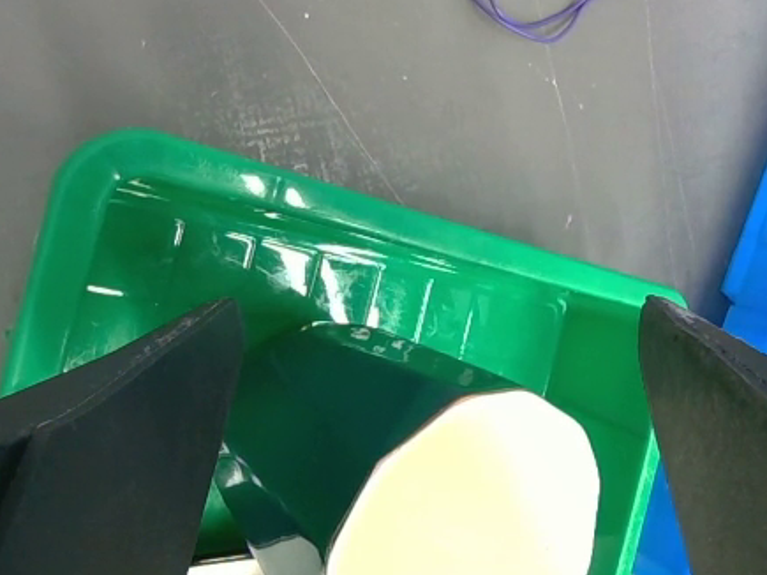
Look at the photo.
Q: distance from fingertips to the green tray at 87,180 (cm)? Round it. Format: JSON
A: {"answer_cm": 8}
